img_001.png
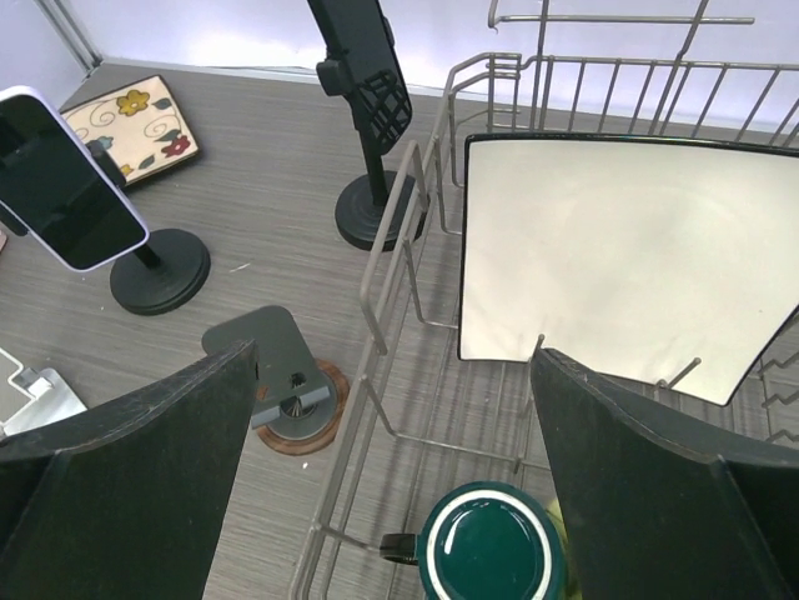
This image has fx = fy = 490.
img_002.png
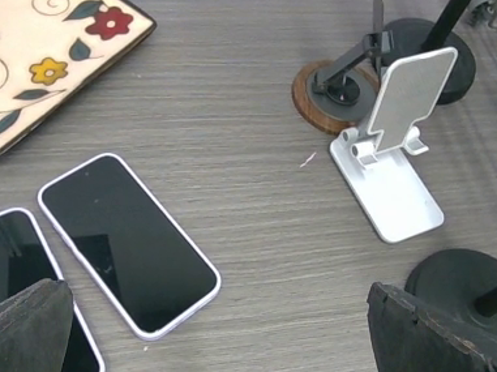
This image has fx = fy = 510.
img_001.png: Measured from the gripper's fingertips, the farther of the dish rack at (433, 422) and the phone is the phone.
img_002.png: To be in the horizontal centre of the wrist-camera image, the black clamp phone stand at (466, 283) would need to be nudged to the left.
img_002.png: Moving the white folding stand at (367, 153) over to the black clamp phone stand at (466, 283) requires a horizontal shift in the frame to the right.
